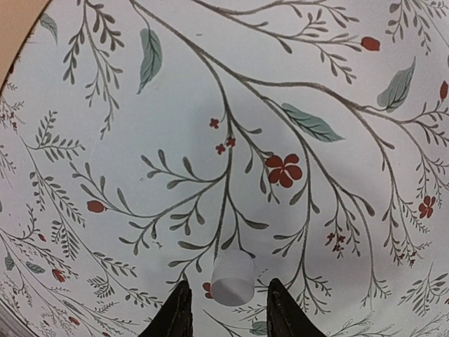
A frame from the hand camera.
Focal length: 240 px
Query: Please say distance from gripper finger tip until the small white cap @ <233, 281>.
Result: 0.4 cm
